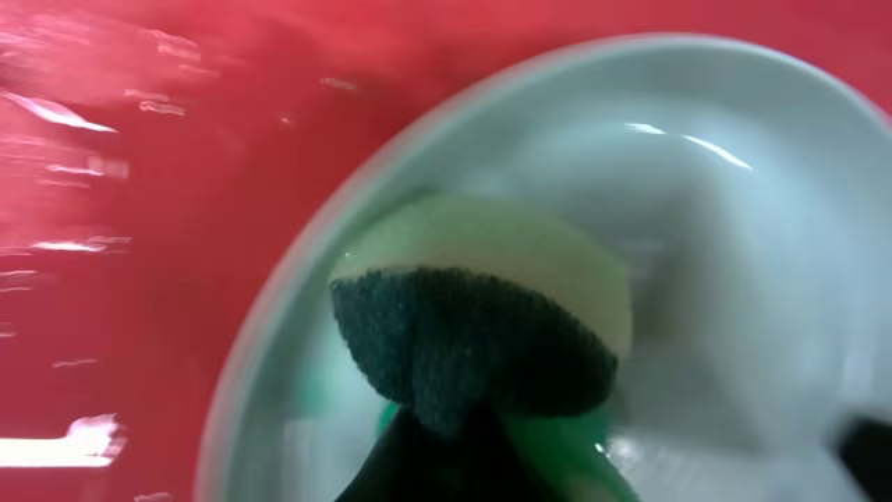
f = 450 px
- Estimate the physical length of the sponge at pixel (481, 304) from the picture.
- around 6.7 centimeters
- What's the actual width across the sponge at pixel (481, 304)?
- around 4.5 centimeters
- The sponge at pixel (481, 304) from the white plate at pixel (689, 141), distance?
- around 6.3 centimeters
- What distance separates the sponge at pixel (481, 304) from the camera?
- around 8.9 centimeters
